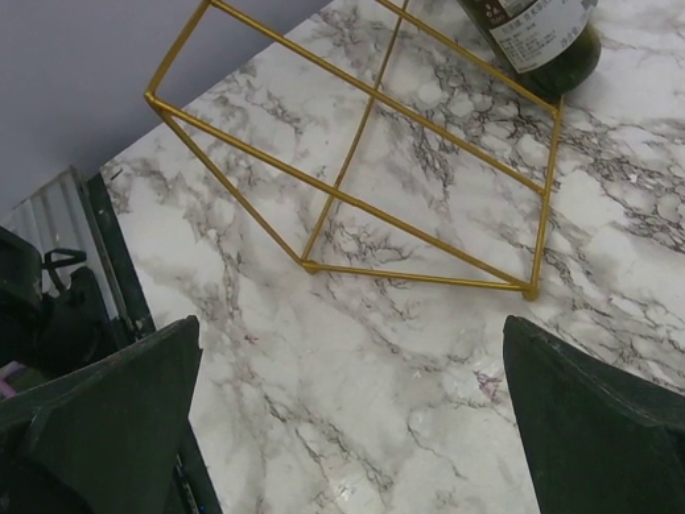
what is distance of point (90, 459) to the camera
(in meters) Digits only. 0.095
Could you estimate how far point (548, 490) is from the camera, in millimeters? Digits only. 109
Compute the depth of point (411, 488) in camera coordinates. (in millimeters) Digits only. 335
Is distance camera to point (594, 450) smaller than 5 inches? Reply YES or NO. YES.
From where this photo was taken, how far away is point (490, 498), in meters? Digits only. 0.314
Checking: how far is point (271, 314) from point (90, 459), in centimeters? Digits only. 35.8
